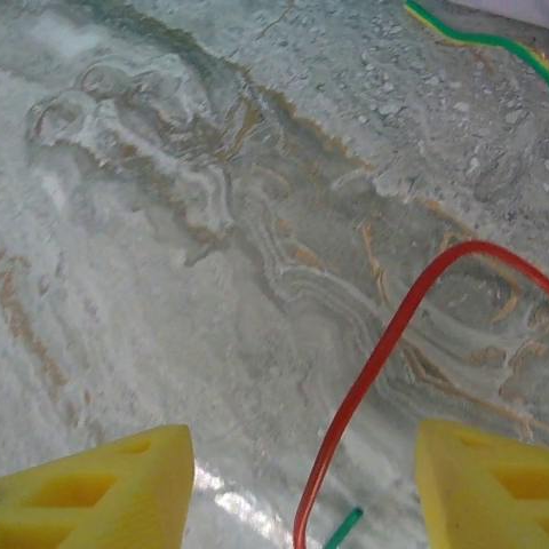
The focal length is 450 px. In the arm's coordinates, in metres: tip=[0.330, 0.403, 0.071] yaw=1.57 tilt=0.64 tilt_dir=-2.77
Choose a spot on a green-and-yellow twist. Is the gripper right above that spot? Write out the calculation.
Green-and-yellow twist: pixel (532, 57)
Spot straight below the gripper: (344, 409)
Offset right in the image ~ 0.063 m
Offset up in the image ~ 0.106 m
Image right, in the arm's axes = (cos(yaw), sin(yaw)) = (cos(1.57), sin(1.57)) = (0.001, 1.000)
Image up, in the arm's axes = (-sin(yaw), cos(yaw)) = (-1.000, 0.001)
Move = offset right * image right + offset up * image up = 0.063 * (0.001, 1.000) + 0.106 * (-1.000, 0.001) = (-0.106, 0.063) m
Target = tip + move = (0.330, 0.403) + (-0.106, 0.063) = (0.224, 0.466) m
Length of the move = sqrt((-0.106)**2 + 0.063**2) = 0.123 m
Lined up (within 0.02 m)? 0.123 >= 0.02, so no
